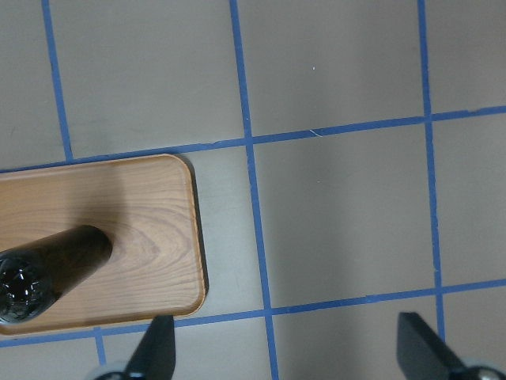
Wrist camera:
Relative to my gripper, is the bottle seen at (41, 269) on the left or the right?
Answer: Hmm, left.
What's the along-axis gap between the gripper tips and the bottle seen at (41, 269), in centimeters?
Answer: The bottle seen at (41, 269) is 18.0 centimeters ahead.
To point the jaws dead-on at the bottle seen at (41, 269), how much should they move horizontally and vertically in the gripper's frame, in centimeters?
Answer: The gripper should go 21.3 centimeters to the left and 3.5 centimeters down.
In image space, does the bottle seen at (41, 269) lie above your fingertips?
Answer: Yes.
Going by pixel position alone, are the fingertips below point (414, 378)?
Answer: No.
